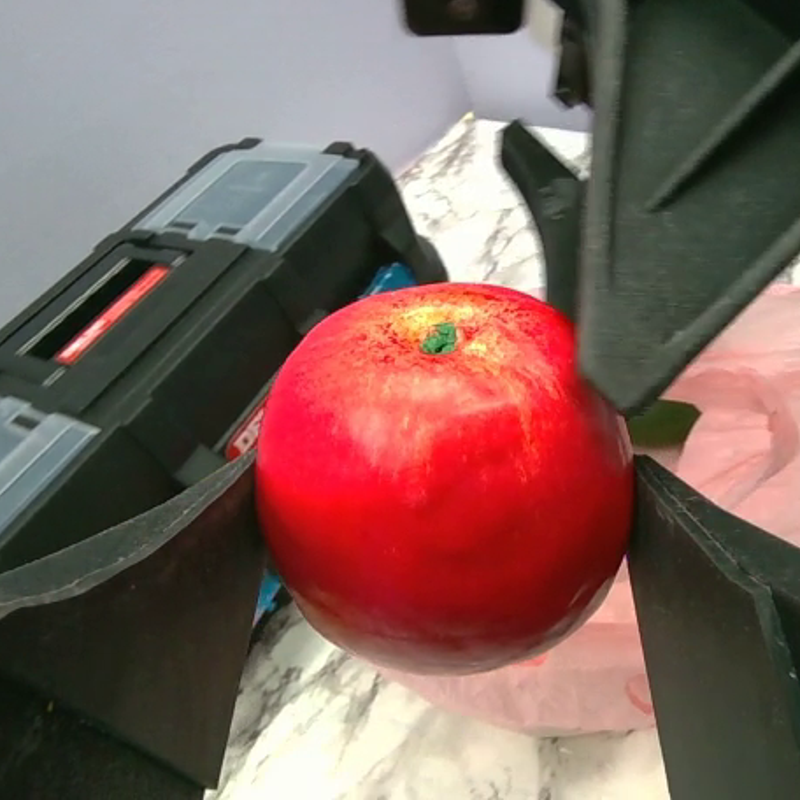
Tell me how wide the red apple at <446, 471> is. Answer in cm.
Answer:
Best guess: 6.8 cm.
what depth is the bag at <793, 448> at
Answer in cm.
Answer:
Roughly 39.1 cm from the viewpoint.
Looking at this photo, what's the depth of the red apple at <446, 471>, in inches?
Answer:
4.1 in from the camera.
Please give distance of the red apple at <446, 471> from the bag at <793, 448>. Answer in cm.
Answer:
Just about 34.2 cm.
